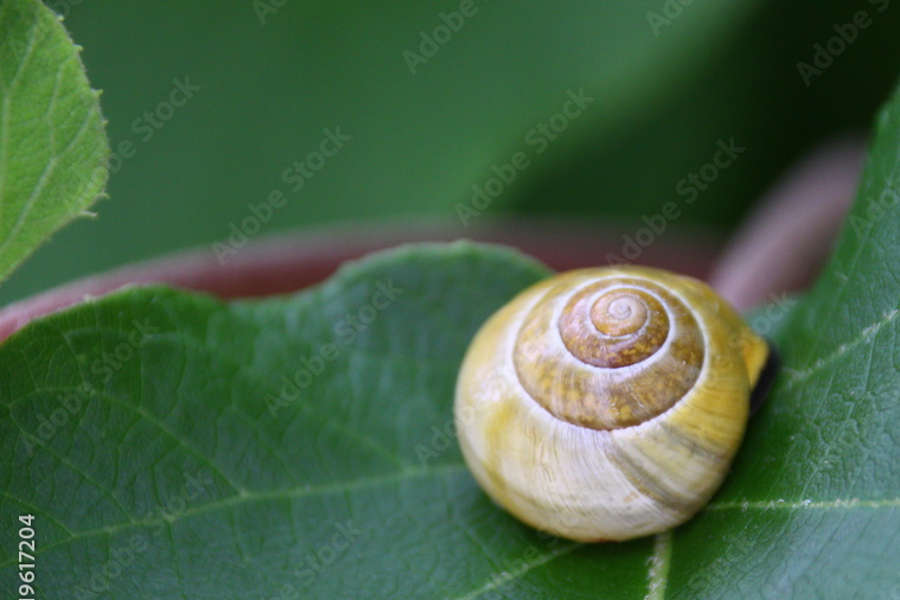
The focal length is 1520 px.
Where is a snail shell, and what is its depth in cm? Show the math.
Position in the image: (606, 402)
Endpoints: (466, 457), (763, 340)
Size in pixels = sqrt((763 - 466)^2 + (457 - 340)^2) = 319 px
Actual size ≈ 2.1 cm
Depth = focal length * actual size / size in pixels = 1520 * 2.1 / 319 = 10.0 cm
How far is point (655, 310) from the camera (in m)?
0.101
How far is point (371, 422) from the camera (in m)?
0.109
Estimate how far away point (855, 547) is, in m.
0.089
